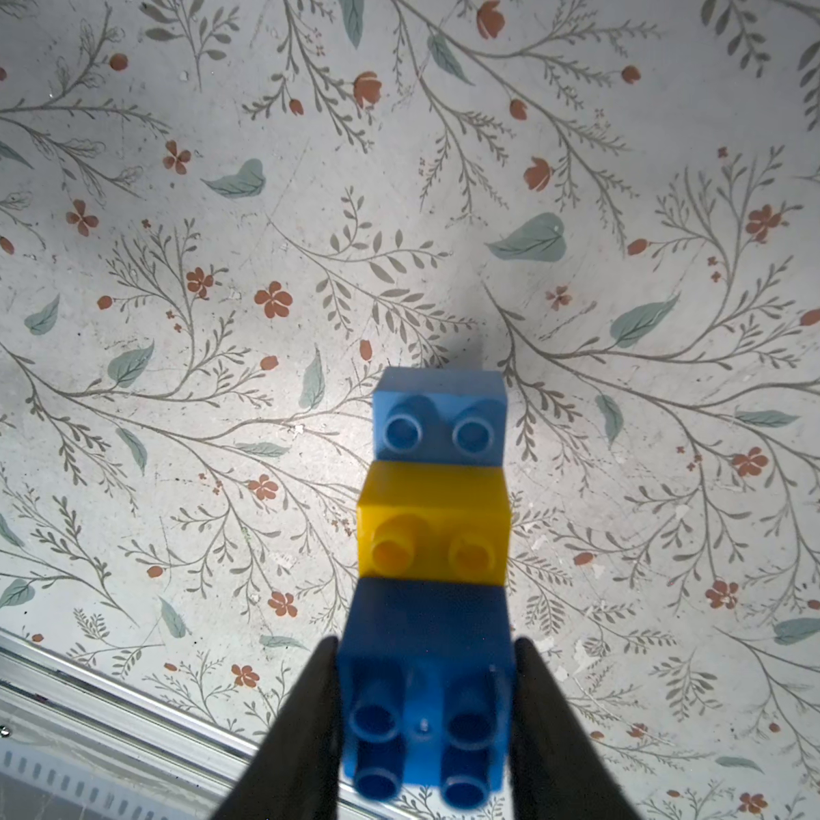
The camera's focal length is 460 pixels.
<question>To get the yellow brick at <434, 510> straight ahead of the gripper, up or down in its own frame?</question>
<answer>Up.</answer>
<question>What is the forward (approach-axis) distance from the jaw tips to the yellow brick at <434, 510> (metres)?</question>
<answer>Approx. 0.012 m.</answer>
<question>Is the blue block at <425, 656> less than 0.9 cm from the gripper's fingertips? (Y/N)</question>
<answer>N.</answer>
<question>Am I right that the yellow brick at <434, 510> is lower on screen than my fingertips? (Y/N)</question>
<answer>N.</answer>
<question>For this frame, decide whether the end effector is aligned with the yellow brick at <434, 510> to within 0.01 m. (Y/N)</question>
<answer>N.</answer>
